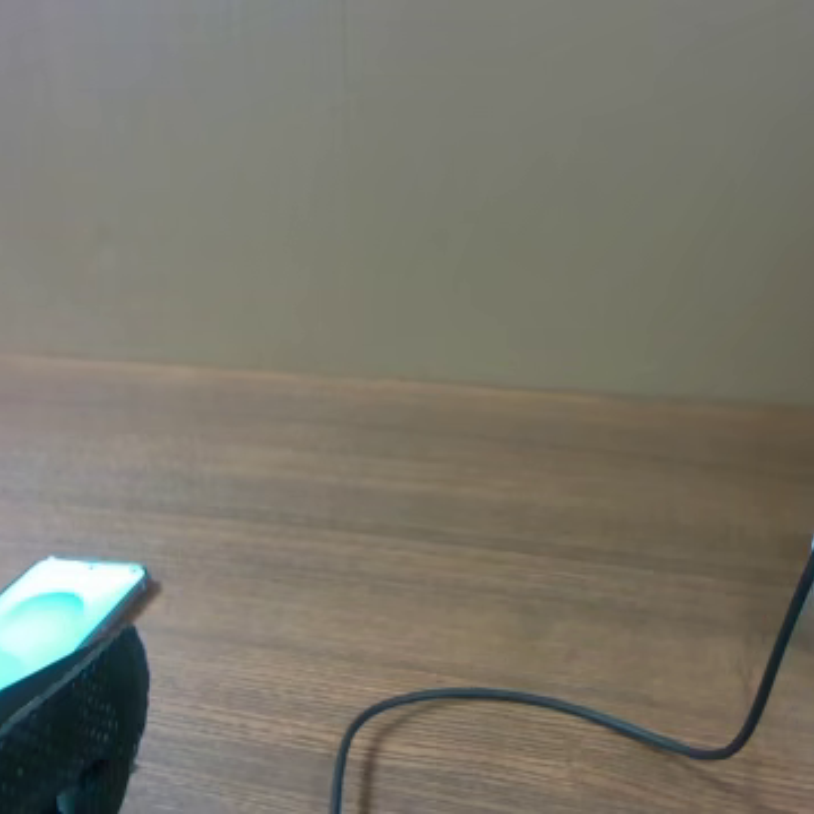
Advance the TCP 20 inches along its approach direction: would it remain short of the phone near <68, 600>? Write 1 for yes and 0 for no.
0
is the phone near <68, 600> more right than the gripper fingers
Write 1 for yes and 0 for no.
0
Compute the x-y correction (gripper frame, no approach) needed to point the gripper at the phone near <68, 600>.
8.9 inches left, 7.0 inches down
